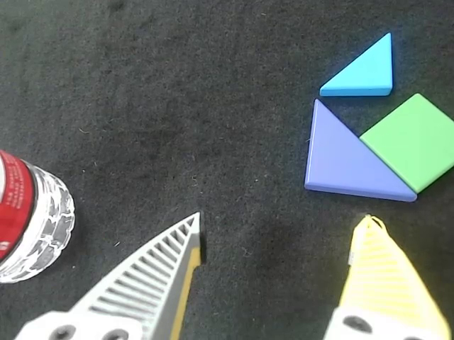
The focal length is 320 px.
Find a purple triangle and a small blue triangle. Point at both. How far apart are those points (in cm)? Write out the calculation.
Purple triangle: pixel (342, 166), depth ≈ 14.7 cm
Small blue triangle: pixel (367, 77), depth ≈ 16.1 cm
Gap in the image plane ≈ 4.8 cm
Depth gap = 16.1 − 14.7 = 1.4 cm
Straight-line distance = √(gap in the image plane² + depth gap²) = √(4.8² + 1.4²) = 5.0 cm
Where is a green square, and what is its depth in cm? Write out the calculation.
Position in the image: (412, 139)
Opposite edges: (389, 113), (447, 169)
Size in pixels = √((447 − 389)² + (169 − 113)²) = 81 px
Physical size ≈ 3.4 cm
Distance = focal length × physical size ÷ size in pixels = 320 × 3.4 ÷ 81 = 13.4 cm
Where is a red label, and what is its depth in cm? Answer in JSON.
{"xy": [16, 182], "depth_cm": 13.6}
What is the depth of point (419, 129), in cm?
14.4
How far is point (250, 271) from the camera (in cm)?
14.9
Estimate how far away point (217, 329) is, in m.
0.144
